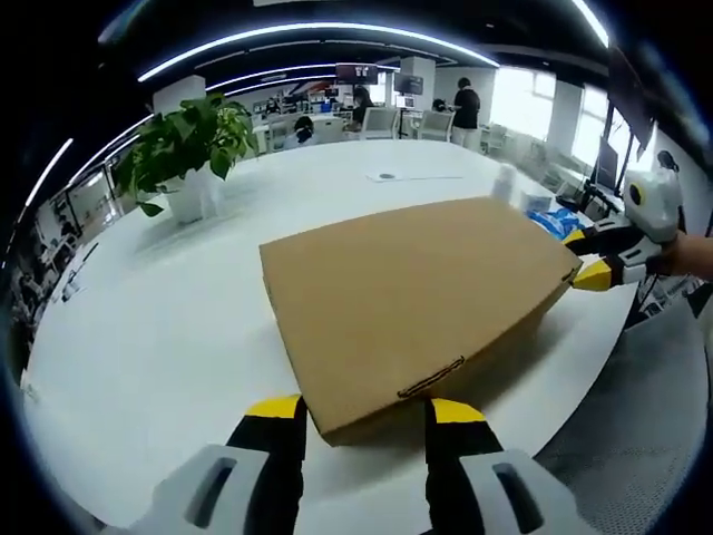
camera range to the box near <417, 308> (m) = 0.13
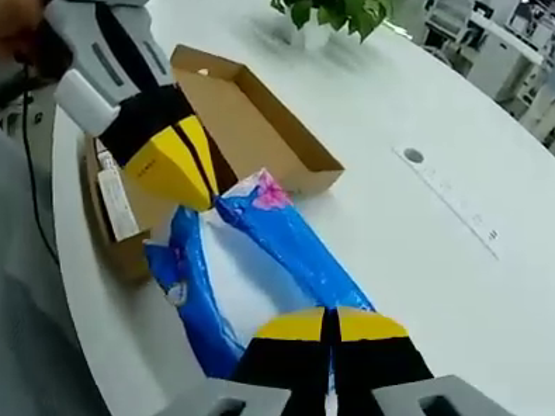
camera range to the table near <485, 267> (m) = 0.37
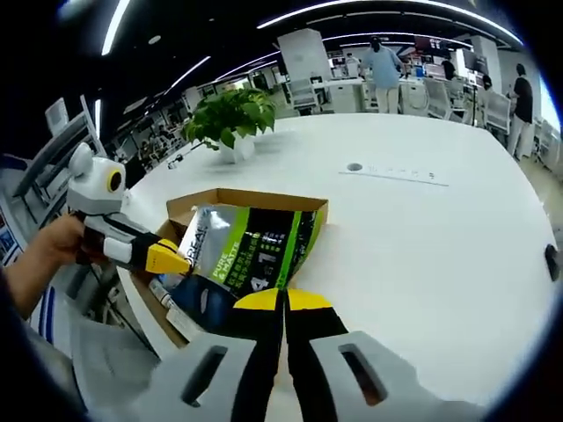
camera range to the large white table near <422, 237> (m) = 0.25
